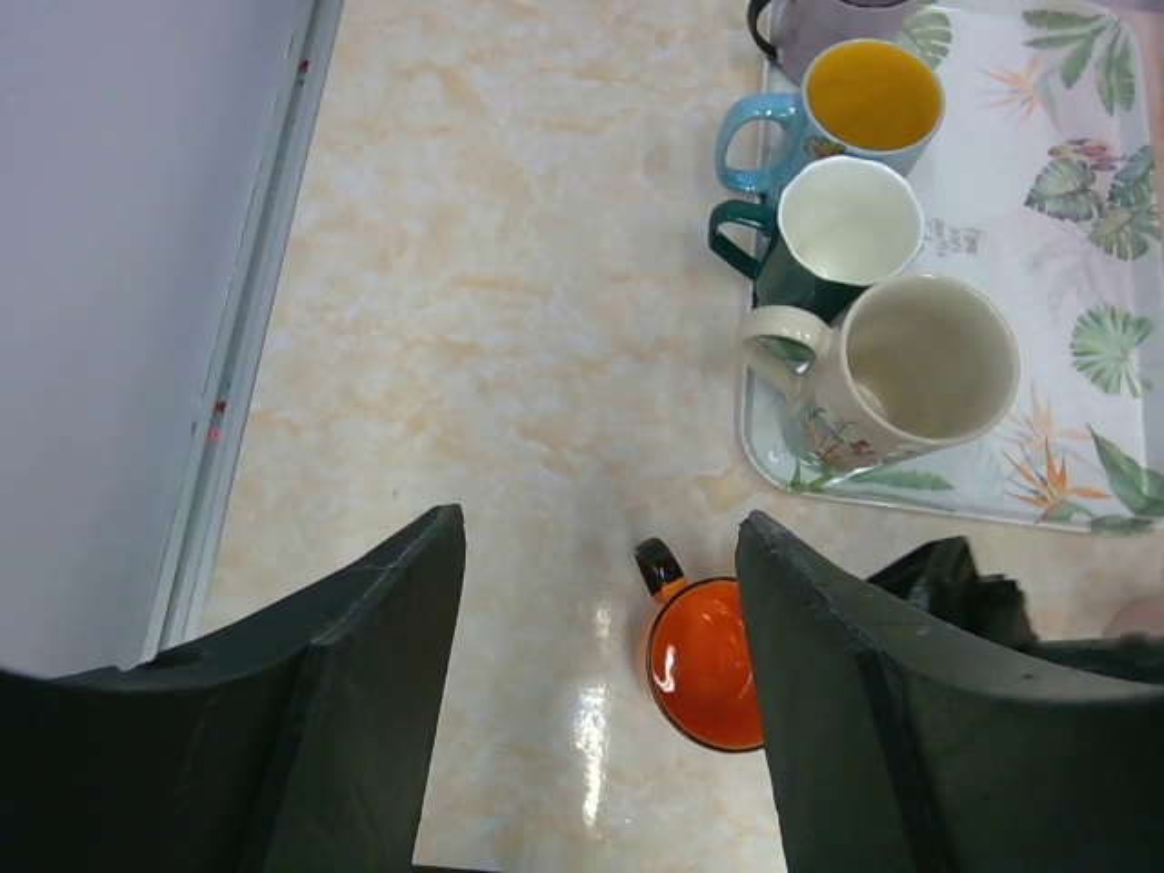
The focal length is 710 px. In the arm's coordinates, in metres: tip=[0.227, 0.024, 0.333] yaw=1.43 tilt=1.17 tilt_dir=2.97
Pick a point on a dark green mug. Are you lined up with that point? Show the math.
Dark green mug: at (846, 226)
Spot straight below the gripper: (569, 614)
Offset right in the picture ~ 0.158 m
Offset up in the picture ~ 0.215 m
Picture right, in the arm's axes = (cos(yaw), sin(yaw)) = (cos(1.43), sin(1.43)) = (0.140, 0.990)
Picture up, in the arm's axes = (-sin(yaw), cos(yaw)) = (-0.990, 0.140)
Move = offset right * picture right + offset up * picture up = 0.158 * (0.140, 0.990) + 0.215 * (-0.990, 0.140) = (-0.191, 0.187) m
Goal = tip + move = (0.227, 0.024) + (-0.191, 0.187) = (0.036, 0.211) m
Length of the move = sqrt((-0.191)**2 + 0.187**2) = 0.267 m
Lined up (within 0.02 m)? 0.267 >= 0.02, so no
